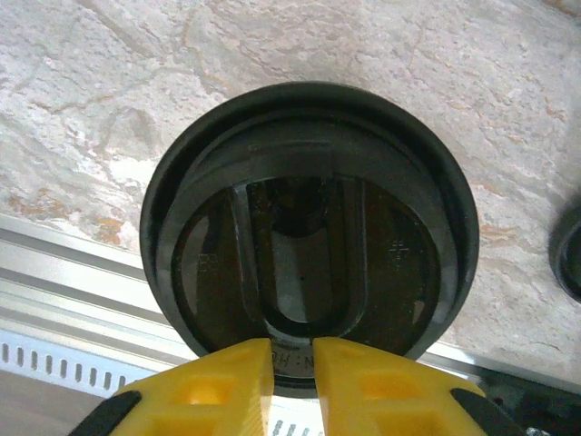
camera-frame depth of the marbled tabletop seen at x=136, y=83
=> 187 millimetres
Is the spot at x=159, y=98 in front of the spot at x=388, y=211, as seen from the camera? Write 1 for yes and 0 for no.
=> 0
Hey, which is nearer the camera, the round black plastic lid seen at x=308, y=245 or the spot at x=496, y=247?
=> the round black plastic lid seen at x=308, y=245
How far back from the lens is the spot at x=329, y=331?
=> 87 millimetres
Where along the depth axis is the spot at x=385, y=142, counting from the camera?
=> 77 millimetres
